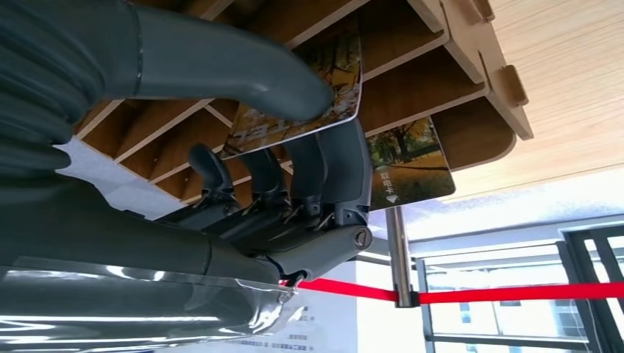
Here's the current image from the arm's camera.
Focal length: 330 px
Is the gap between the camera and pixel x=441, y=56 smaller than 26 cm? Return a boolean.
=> True
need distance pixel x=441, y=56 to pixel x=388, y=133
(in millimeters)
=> 42 mm
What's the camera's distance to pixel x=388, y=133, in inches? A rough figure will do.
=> 7 in from the camera.
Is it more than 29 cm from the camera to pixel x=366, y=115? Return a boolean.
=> False
